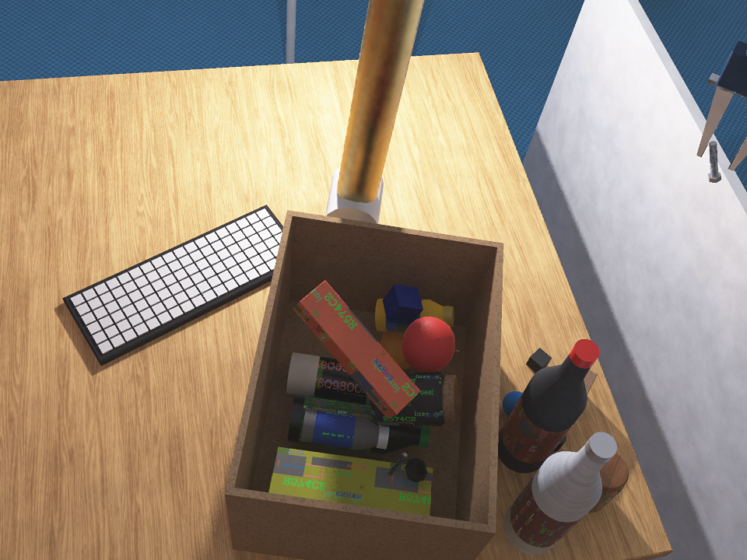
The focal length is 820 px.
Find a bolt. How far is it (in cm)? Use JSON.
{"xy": [713, 163], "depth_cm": 108.2}
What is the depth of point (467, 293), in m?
1.220
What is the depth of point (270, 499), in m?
0.895
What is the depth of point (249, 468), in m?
1.043
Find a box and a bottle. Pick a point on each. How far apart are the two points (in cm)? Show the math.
Box: at (356, 350), depth ≈ 101.4 cm
Bottle: at (558, 496), depth ≈ 95.4 cm
Gap in the image plane ≈ 28.8 cm
Depth gap = 101.4 - 95.4 = 6.0 cm
Straight-line distance = √(gap in the image plane² + depth gap²) = √(28.8² + 6.0²) = 29.4 cm
